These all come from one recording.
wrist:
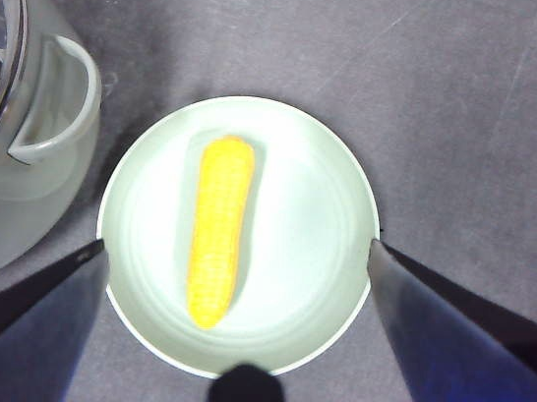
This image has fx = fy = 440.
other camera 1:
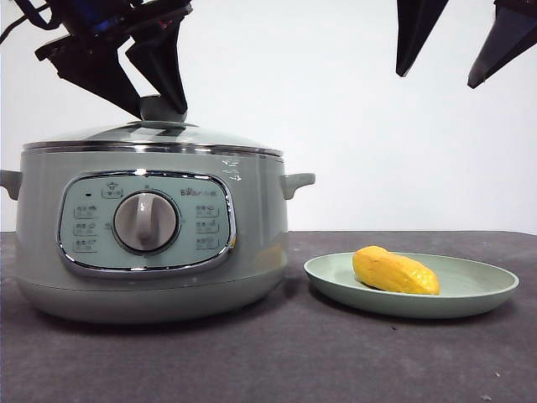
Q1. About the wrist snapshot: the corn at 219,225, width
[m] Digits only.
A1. 0.034

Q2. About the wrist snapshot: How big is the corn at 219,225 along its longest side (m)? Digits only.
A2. 0.134

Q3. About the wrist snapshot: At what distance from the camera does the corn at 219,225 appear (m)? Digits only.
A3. 0.304

